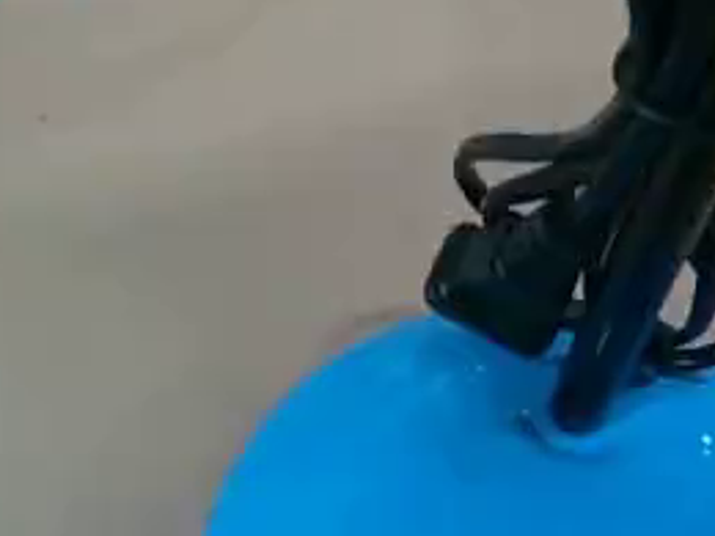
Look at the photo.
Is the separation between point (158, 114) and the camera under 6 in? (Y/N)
N.

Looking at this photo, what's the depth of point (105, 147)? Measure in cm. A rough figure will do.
About 28 cm.

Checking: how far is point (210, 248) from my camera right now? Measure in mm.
About 260 mm.

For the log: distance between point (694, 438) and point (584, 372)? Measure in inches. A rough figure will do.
About 2 in.

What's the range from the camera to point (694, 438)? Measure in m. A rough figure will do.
About 0.22 m.

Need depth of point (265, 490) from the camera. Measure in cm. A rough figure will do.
About 22 cm.

